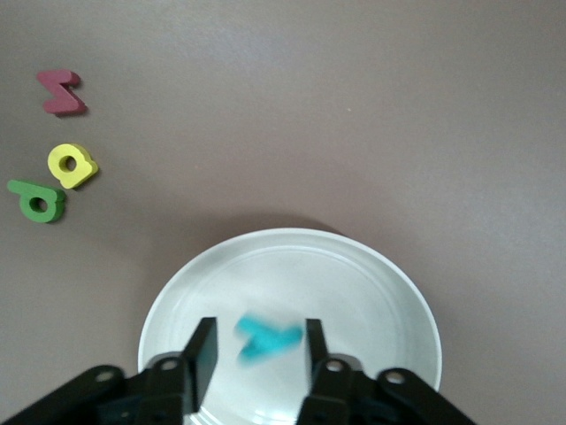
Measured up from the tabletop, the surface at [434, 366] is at 1.2 inches.
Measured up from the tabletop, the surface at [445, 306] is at 0.0 inches.
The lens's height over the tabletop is 8.8 inches.
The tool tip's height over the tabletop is 3.0 inches.
